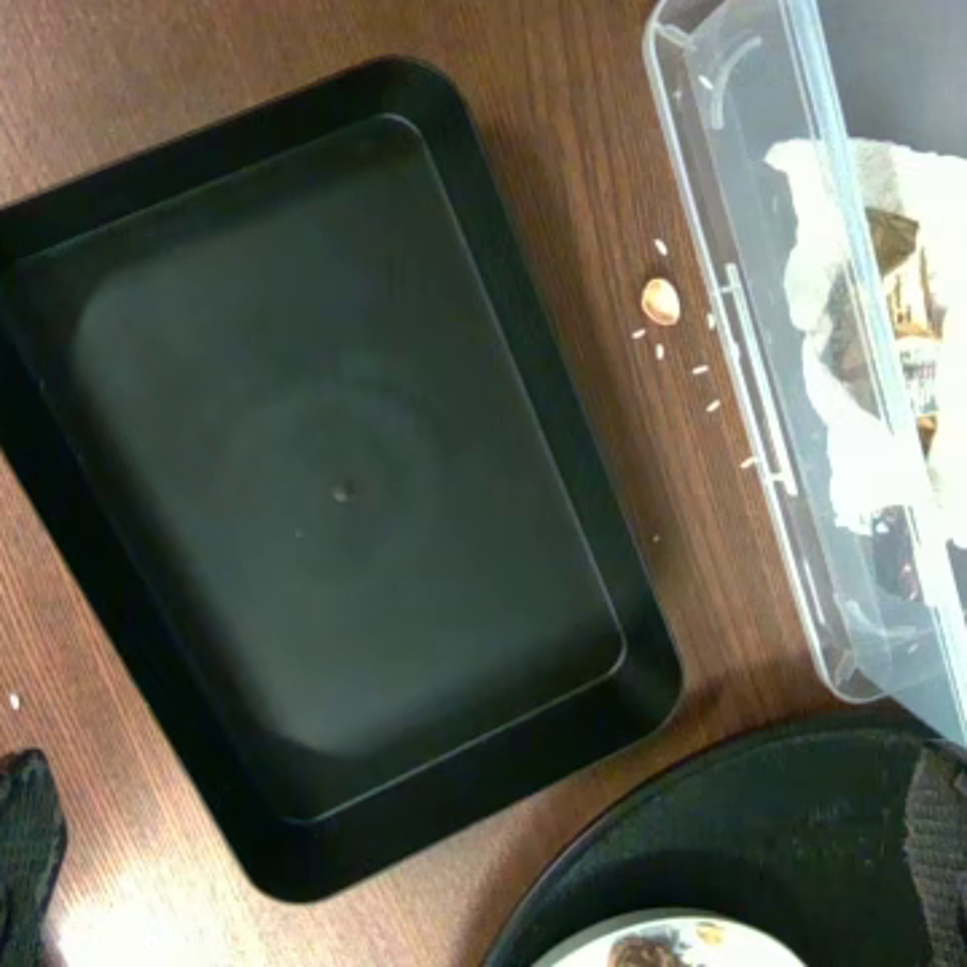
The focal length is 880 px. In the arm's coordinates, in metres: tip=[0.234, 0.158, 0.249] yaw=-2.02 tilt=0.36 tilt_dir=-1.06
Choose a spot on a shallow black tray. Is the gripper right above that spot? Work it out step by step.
Shallow black tray: at (240, 323)
Spot straight below the gripper: (349, 468)
Error right in the image ~ -0.040 m
Error up in the image ~ 0.056 m
Image right, in the arm's axes = (cos(yaw), sin(yaw)) = (cos(-2.02), sin(-2.02)) = (-0.434, -0.901)
Image up, in the arm's axes = (-sin(yaw), cos(yaw)) = (0.901, -0.434)
Move = error right * image right + error up * image up = -0.040 * (-0.434, -0.901) + 0.056 * (0.901, -0.434) = (0.068, 0.012) m
New position = tip + move = (0.234, 0.158) + (0.068, 0.012) = (0.302, 0.170) m
Distance to move = sqrt(0.068**2 + 0.012**2) = 0.069 m
Lined up (within 0.02 m)? 0.069 >= 0.02, so no
